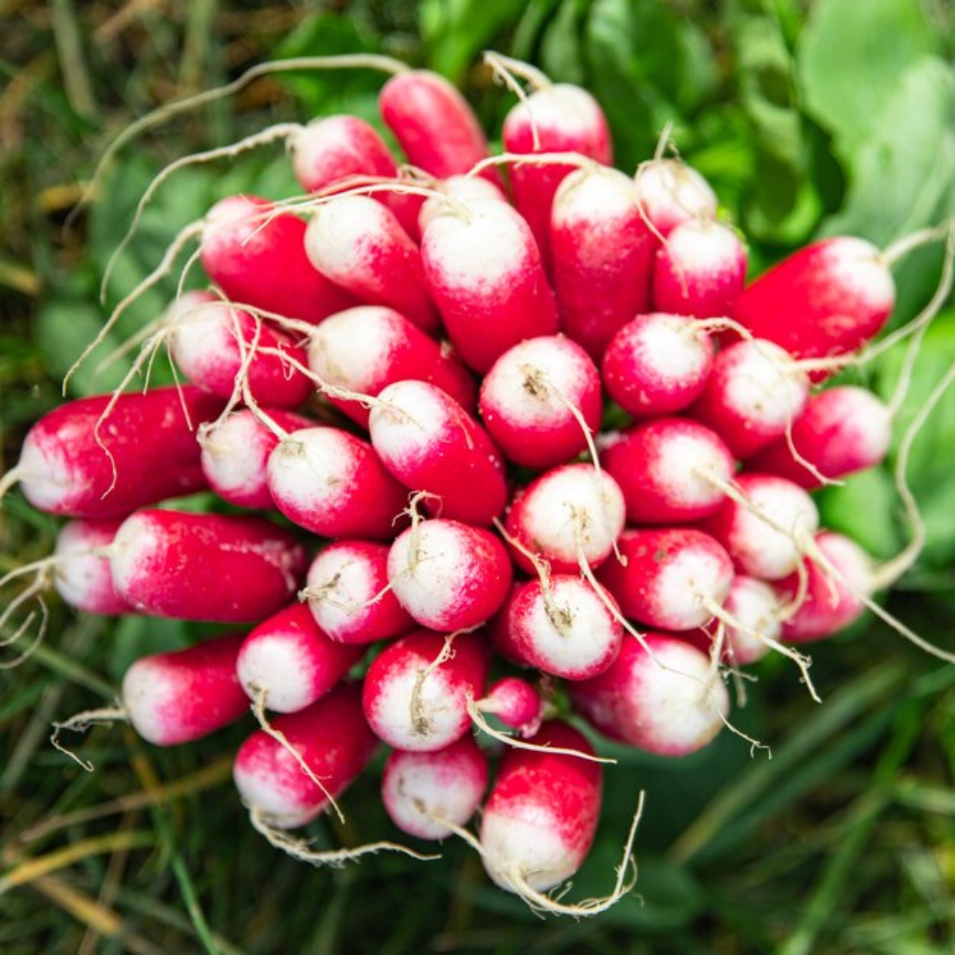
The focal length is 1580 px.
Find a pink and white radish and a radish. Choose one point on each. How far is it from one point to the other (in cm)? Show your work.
Pink and white radish: pixel (542, 401), depth: about 27.5 cm
Radish: pixel (205, 566), depth: about 28.4 cm
Difference across the image: about 6.7 cm
Depth difference = 28.4 - 27.5 = 0.9 cm
Straight-line distance = sqrt(difference across the image^2 + depth difference^2) = sqrt(6.7^2 + 0.9^2) = 6.8 cm
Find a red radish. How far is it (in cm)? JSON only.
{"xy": [115, 452], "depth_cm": 28.9}
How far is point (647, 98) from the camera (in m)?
0.343
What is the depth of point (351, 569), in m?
0.274
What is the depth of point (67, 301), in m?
0.374
